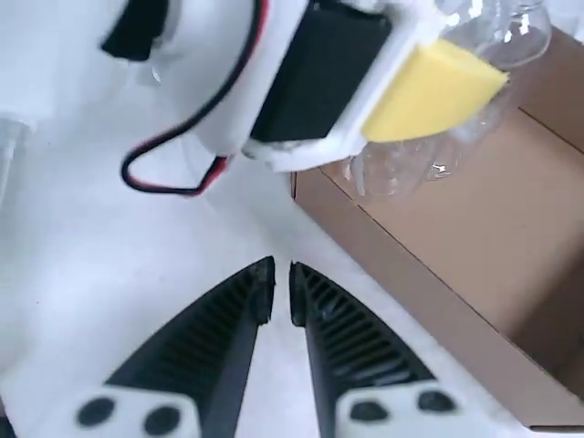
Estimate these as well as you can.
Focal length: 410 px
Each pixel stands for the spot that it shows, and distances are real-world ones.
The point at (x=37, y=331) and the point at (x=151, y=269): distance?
Looks like 0.059 m.
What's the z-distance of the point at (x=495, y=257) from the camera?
About 0.226 m.
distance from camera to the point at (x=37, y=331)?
Its depth is about 0.201 m.
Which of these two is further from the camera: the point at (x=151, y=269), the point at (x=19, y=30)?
The point at (x=19, y=30) lies farther out.
